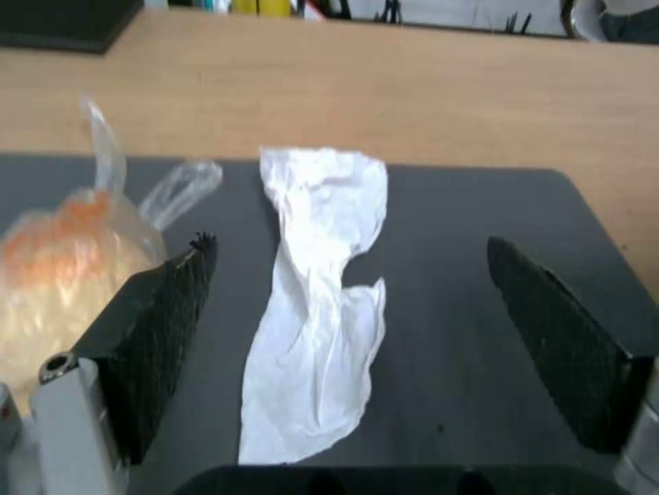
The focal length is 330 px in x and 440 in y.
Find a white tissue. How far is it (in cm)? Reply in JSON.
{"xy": [319, 335], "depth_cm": 17.4}
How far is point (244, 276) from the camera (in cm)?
20.3
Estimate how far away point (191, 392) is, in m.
0.162
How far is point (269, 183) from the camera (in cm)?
22.4
